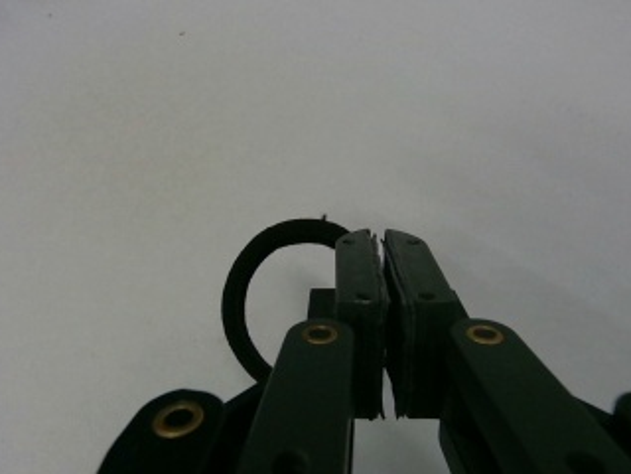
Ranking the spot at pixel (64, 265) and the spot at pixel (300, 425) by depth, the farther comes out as the spot at pixel (64, 265).
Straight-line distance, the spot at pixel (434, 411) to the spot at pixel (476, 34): 7.3 in.
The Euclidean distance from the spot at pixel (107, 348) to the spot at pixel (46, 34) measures 8.7 in.
